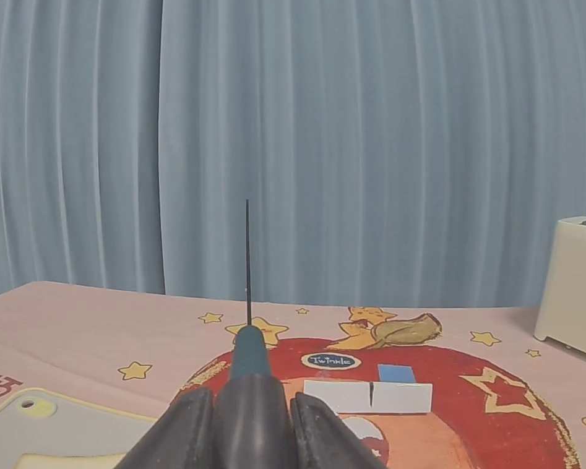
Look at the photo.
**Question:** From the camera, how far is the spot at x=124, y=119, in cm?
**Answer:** about 96.8 cm

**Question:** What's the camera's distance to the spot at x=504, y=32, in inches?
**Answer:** about 32.6 in

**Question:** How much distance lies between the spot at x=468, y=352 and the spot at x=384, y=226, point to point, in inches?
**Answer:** about 25.2 in

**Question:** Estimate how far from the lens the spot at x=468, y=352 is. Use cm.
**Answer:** about 36.1 cm

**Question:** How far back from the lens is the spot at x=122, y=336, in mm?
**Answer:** about 382 mm

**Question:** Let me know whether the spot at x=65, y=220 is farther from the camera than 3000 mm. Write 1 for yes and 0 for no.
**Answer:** 0

